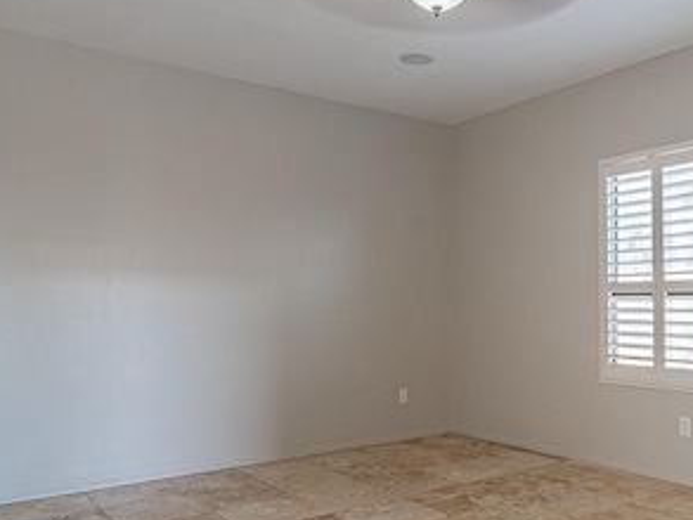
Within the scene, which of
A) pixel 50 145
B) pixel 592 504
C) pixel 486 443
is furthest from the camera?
pixel 486 443

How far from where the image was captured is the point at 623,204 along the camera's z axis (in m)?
4.40

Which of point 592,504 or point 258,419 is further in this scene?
point 258,419

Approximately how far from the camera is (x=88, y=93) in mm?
4662

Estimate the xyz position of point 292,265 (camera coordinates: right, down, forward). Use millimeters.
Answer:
(-374, 54, 5304)

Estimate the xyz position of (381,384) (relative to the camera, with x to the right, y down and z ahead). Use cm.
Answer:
(33, 105, 564)

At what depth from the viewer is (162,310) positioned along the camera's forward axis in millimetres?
4803

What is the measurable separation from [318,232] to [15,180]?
202cm

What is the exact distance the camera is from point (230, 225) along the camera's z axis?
5.07 metres

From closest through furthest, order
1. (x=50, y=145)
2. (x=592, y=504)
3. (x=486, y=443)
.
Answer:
(x=592, y=504), (x=50, y=145), (x=486, y=443)

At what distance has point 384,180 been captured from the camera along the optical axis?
5.76 metres

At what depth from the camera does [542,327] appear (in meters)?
5.04

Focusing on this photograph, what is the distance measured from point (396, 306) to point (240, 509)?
234 cm

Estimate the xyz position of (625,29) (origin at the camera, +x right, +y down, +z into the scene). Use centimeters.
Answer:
(167, -137, 378)

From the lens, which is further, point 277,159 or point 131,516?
point 277,159

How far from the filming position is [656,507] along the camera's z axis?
349 cm

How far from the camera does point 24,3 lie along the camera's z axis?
4.06 metres

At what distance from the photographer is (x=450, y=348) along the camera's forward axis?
598cm

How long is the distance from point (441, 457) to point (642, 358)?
1.69m

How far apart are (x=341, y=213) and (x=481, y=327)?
60.4 inches

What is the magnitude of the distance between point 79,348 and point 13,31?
1.95 meters

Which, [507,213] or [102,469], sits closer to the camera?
[102,469]

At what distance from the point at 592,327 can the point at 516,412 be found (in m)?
1.07
